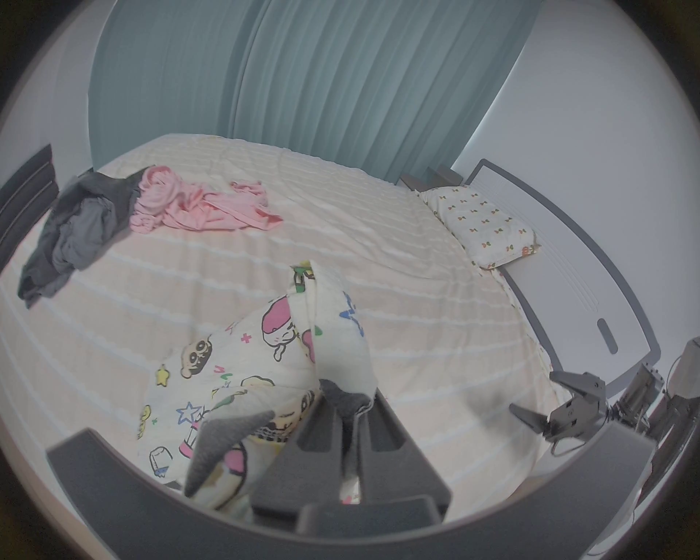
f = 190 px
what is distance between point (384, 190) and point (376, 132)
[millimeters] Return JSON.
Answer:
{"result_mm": 565}
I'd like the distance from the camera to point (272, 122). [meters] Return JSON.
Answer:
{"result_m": 0.967}
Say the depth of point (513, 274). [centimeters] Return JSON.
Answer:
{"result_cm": 79.1}
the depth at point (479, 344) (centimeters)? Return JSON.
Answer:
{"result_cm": 41.0}
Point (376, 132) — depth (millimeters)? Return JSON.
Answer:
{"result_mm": 1086}
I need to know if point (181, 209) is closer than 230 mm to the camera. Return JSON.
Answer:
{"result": false}
